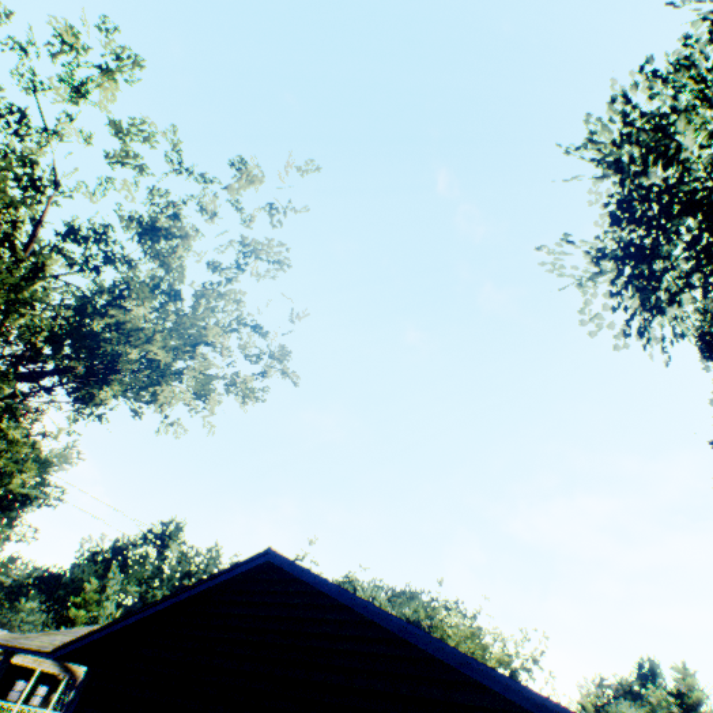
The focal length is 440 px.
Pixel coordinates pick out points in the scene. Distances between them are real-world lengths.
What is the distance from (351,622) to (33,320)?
1671 centimetres

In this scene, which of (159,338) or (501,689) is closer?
(501,689)

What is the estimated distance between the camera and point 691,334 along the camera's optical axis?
13.5 m

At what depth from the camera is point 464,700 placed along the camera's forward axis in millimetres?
5558

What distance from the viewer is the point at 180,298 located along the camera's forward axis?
48.4 feet

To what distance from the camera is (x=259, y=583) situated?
9111 millimetres

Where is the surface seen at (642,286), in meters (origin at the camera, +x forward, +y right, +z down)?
(12.67, 8.68, -2.09)

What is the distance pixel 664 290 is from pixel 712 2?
10.0m

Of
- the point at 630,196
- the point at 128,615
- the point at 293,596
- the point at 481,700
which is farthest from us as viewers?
the point at 630,196

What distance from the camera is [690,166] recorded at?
1458 centimetres

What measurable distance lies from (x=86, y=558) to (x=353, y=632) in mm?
91103

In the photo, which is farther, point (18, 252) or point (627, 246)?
point (627, 246)

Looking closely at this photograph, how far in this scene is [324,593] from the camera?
315 inches

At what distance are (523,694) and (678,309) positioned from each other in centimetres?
1222

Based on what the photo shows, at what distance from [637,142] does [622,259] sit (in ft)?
11.0

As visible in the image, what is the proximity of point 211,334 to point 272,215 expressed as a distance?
4.25 m

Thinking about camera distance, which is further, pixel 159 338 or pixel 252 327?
pixel 252 327

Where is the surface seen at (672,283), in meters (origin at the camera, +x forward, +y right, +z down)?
(13.30, 10.10, -2.29)

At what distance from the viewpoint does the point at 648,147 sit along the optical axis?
41.5ft

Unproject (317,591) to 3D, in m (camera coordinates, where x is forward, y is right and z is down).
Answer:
(8.12, -0.71, 4.46)

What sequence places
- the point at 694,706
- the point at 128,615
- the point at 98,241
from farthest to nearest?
the point at 694,706 → the point at 98,241 → the point at 128,615

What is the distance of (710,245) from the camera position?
1118cm

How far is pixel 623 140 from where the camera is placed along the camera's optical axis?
51.4 feet
